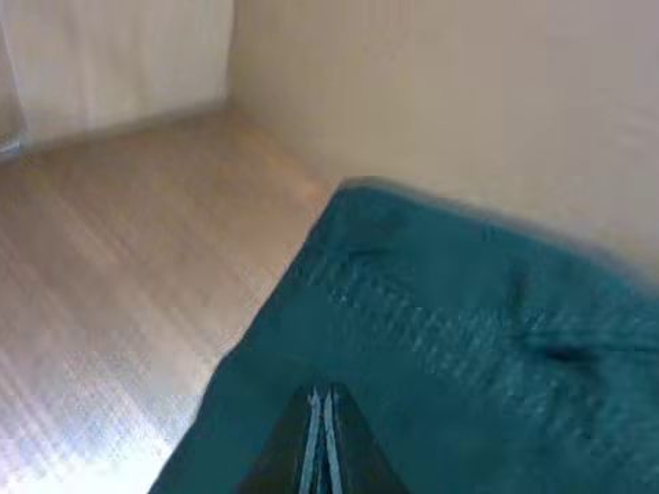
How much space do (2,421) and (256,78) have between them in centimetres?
19.8

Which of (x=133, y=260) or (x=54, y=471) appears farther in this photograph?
(x=133, y=260)

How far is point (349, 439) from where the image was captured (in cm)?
6.8

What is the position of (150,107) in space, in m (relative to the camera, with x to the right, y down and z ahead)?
(-0.104, -0.081, 0.258)

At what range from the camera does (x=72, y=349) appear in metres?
0.157

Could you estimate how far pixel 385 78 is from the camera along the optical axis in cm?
19.2

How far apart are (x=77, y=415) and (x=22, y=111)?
0.503 feet

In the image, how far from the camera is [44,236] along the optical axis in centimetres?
18.5

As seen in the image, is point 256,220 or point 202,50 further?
point 202,50

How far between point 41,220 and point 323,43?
0.147 m

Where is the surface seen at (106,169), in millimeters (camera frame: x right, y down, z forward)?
(-111, -39, 220)

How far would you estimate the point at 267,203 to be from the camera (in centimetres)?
23.1

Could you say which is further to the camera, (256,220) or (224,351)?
(256,220)

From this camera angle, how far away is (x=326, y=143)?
9.22 inches

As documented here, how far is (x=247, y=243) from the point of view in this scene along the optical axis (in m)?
0.210

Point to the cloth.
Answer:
(507, 371)

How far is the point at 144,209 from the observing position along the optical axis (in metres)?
0.209

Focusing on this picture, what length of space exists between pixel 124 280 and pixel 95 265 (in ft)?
0.046
